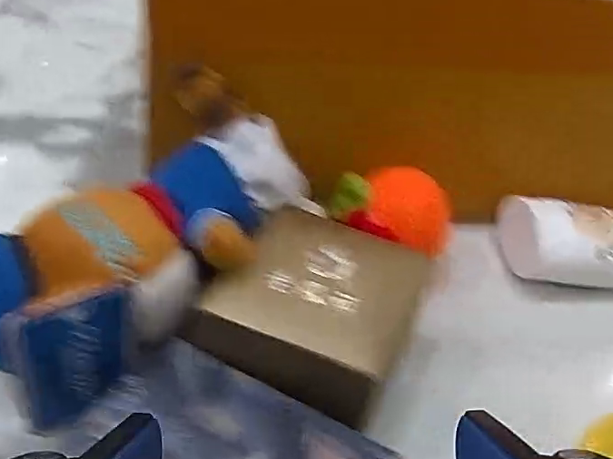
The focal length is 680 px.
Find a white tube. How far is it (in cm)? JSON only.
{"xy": [601, 249], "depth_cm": 29.1}
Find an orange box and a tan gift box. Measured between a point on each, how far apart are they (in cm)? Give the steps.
Orange box: at (456, 85), depth ≈ 26.9 cm
Tan gift box: at (320, 312), depth ≈ 21.0 cm
Offset across the image ≈ 10.5 cm
Depth offset = 26.9 - 21.0 = 5.9 cm
Total distance = sqrt(offset across the image^2 + depth offset^2) = sqrt(10.5^2 + 5.9^2) = 12.0 cm
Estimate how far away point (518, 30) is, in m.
0.255
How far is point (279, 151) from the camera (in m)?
0.246
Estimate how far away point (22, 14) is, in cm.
44.2
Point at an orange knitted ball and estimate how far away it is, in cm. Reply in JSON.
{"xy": [406, 208], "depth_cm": 26.9}
